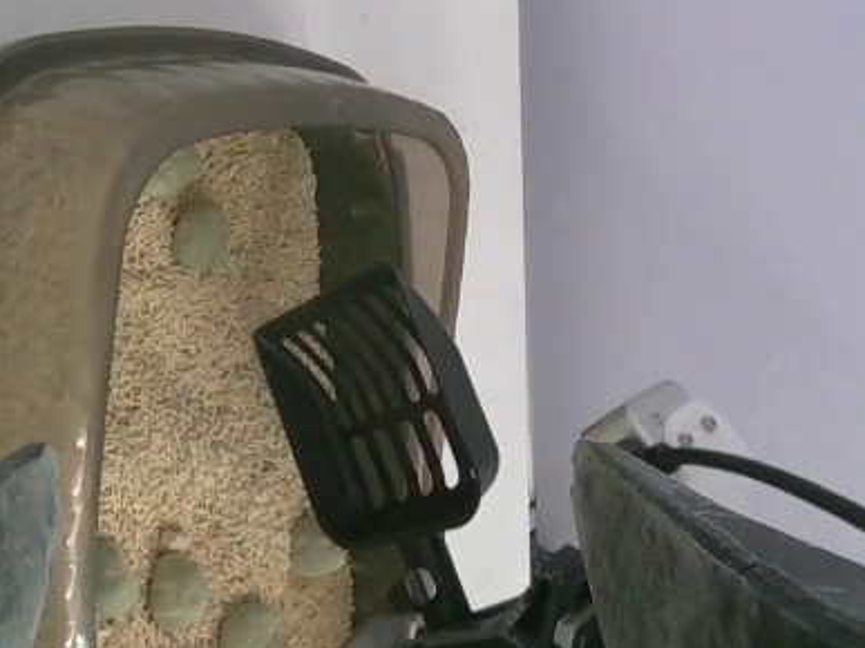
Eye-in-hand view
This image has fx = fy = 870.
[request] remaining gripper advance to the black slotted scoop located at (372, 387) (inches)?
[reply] ~5.9 inches.
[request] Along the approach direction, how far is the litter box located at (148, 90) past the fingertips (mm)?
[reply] ~142 millimetres.
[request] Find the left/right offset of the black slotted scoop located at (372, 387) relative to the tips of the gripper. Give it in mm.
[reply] 23 millimetres to the right.
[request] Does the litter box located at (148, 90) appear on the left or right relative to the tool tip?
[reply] Left.
